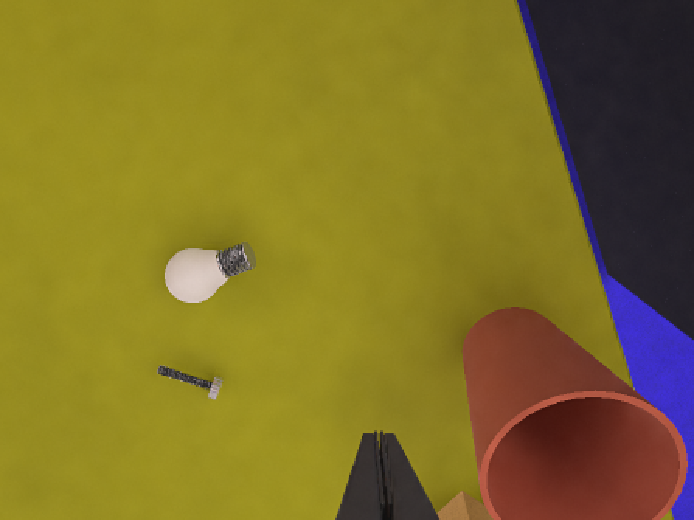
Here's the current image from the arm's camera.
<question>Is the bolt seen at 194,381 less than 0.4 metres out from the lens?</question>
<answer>Yes</answer>
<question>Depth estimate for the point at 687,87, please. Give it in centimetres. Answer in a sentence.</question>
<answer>The depth of the point at 687,87 is 67.6 centimetres.</answer>
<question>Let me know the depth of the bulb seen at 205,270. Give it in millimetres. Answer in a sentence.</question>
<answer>From the lens, the bulb seen at 205,270 is about 278 millimetres away.</answer>
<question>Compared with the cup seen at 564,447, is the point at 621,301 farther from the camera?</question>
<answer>Yes</answer>
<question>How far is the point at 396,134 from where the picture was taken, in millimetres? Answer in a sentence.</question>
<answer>From the viewpoint of this photo, the point at 396,134 is 277 millimetres away.</answer>
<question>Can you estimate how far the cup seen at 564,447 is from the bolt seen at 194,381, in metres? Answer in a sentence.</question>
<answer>Taking depth into account, the bolt seen at 194,381 and the cup seen at 564,447 are 0.221 metres apart.</answer>
